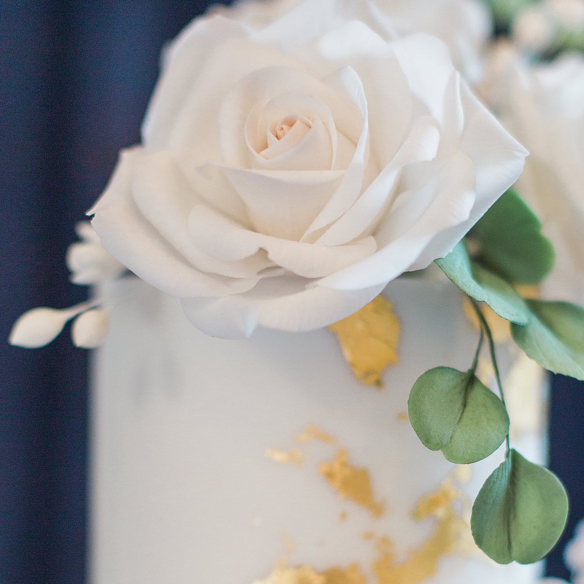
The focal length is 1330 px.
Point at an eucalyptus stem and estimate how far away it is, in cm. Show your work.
Position in the image: (491, 355)
Edge pixels: (470, 296), (510, 449)
Span in pixels = √((510 − 470)² + (449 − 296)²) = 158 px
Actual span ≈ 4.0 cm
Distance = focal length × actual span ÷ span in pixels = 1330 × 4.0 ÷ 158 = 33.7 cm
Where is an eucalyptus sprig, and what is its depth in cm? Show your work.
Position in the image: (478, 409)
Edge pixels: (503, 561), (510, 190)
Span in pixels = √((510 − 503)² + (561 − 190)²) = 371 px
Actual span ≈ 9.2 cm
Distance = focal length × actual span ÷ span in pixels = 1330 × 9.2 ÷ 371 = 33.0 cm
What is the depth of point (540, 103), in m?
0.376
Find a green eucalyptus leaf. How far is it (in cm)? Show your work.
Position in the image: (519, 511)
Edge pixels: (503, 564), (533, 463)
Span in pixels = √((533 − 503)² + (564 − 463)²) = 105 px
Actual span ≈ 2.6 cm
Distance = focal length × actual span ÷ span in pixels = 1330 × 2.6 ÷ 105 = 32.9 cm
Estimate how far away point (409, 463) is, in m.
0.348
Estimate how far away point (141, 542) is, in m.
0.364
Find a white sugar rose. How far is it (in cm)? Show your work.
Position in the image: (302, 166)
Edge pixels: (101, 233), (482, 106)
Span in pixels = √((482 − 101)² + (233 − 106)²) = 402 px
Actual span ≈ 9.7 cm
Distance = focal length × actual span ÷ span in pixels = 1330 × 9.7 ÷ 402 = 32.1 cm
